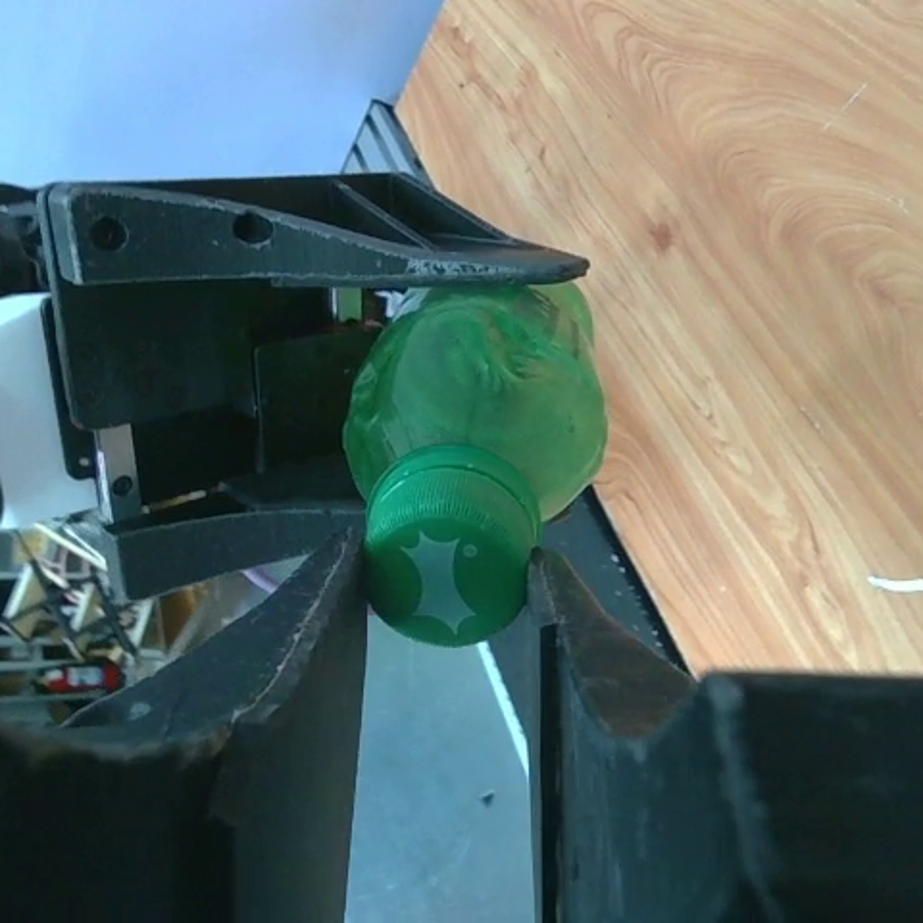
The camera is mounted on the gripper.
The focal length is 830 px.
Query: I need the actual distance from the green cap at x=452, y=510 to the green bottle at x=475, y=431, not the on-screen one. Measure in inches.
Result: About 1.4 in.
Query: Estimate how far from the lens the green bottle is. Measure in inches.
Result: About 6.6 in.
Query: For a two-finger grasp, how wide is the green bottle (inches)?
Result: About 2.2 in.
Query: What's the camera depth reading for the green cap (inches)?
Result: About 5.4 in.
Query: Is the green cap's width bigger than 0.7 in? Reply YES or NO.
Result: YES.
